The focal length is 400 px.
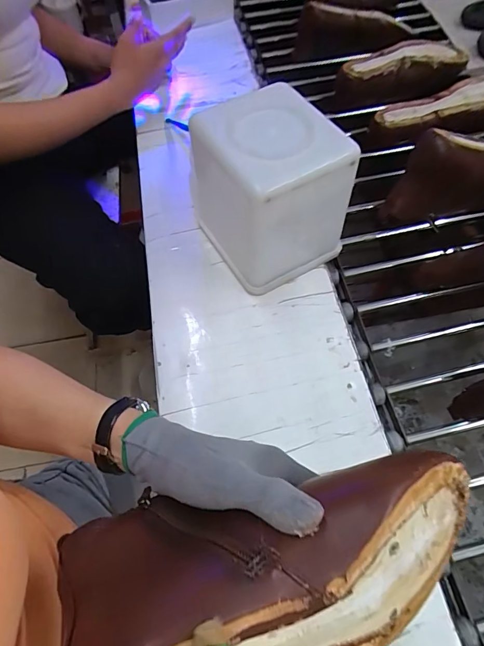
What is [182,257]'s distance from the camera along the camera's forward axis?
1.803 feet

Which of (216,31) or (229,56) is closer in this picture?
(229,56)

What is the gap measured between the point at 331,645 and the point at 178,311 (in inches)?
14.57

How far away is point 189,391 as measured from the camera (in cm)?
44.9

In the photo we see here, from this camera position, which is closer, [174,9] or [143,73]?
[143,73]

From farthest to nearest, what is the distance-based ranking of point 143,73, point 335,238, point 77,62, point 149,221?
point 77,62, point 143,73, point 149,221, point 335,238

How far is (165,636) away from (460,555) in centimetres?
35.1

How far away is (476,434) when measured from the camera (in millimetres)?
613

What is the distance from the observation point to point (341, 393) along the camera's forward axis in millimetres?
445

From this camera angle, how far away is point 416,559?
0.228m

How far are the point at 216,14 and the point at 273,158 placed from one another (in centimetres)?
75.5

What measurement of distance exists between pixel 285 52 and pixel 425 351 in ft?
2.363

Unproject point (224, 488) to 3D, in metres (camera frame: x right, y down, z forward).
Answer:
(-0.010, 0.094, 0.229)

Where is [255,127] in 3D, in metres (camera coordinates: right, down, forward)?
(0.014, -0.203, 0.416)

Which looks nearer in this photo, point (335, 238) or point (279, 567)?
point (279, 567)

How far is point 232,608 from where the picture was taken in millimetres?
182

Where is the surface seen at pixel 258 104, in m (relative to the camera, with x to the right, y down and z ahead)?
(0.019, -0.240, 0.440)

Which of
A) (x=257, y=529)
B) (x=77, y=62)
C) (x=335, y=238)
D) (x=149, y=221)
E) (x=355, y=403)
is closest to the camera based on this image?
(x=257, y=529)

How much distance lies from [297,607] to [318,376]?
27.8 centimetres

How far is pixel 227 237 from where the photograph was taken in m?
0.484

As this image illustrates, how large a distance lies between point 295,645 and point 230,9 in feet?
3.739

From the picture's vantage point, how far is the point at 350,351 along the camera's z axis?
469 millimetres

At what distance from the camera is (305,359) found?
46.4cm
